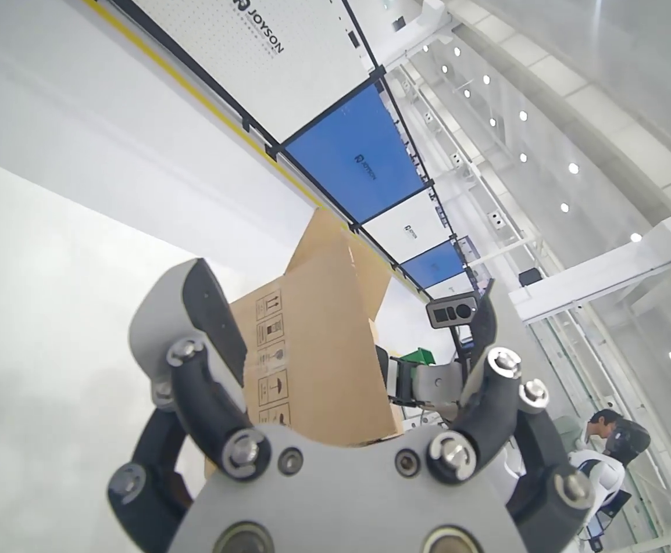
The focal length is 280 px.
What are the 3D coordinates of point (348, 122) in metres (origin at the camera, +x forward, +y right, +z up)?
(2.377, 0.109, 1.360)

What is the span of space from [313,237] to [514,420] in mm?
383

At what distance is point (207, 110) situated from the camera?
1939 mm

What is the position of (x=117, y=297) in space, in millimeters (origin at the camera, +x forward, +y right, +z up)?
(364, -285, -27)

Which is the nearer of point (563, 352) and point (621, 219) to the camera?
point (621, 219)

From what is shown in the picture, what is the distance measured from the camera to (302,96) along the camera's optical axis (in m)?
2.149

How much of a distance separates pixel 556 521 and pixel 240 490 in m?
0.068

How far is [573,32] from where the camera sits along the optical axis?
11.263 feet

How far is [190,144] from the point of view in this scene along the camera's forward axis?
163.0 centimetres

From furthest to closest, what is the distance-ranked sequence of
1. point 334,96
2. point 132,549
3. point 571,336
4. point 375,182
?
1. point 571,336
2. point 375,182
3. point 334,96
4. point 132,549

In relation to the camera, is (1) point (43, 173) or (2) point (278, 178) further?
(2) point (278, 178)

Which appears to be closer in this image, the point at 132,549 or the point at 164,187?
the point at 132,549

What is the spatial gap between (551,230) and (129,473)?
22.421ft

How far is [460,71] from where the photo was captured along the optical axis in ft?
19.030

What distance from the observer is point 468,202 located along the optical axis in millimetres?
5911

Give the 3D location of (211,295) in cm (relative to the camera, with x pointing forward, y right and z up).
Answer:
(10.1, -4.4, -0.7)

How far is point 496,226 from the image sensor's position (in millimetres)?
5761

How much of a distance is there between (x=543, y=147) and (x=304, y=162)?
197.74 inches

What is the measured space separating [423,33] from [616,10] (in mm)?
3281

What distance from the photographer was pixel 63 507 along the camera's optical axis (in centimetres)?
24.3

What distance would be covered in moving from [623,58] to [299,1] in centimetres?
444.7

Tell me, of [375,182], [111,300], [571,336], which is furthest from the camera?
[571,336]

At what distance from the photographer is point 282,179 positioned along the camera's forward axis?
2507 millimetres
